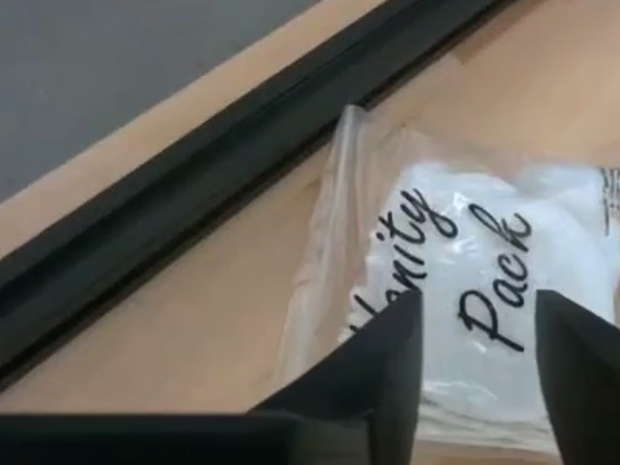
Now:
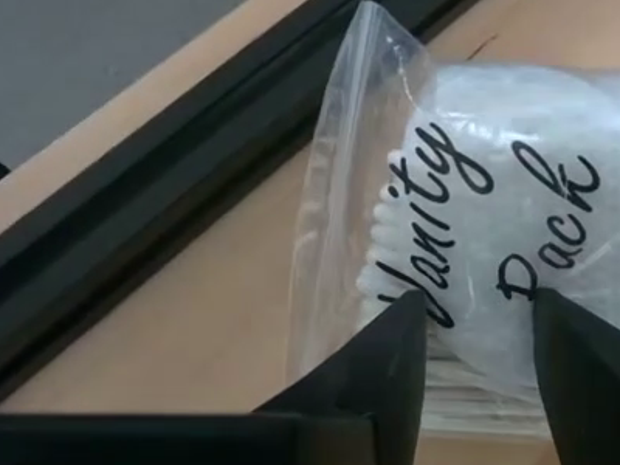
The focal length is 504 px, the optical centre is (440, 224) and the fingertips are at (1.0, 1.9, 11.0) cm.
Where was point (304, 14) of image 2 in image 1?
[267, 89]
